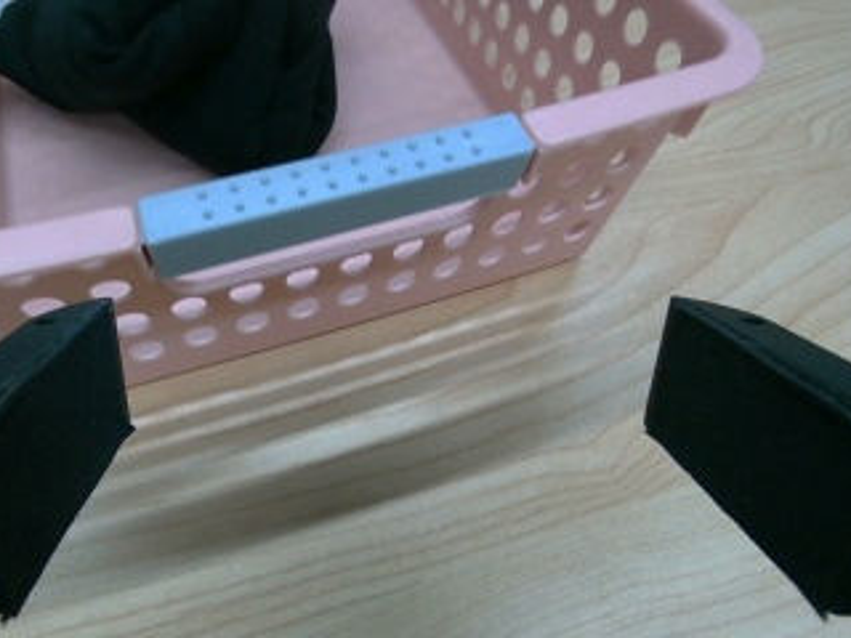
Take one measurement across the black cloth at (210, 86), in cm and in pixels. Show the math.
Real size ≈ 12.0 cm
Edge pixels: (22, 86), (333, 86)
Size in pixels = 333 − 22 = 311 px
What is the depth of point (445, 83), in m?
0.250
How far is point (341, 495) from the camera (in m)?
0.162
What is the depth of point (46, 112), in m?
0.236
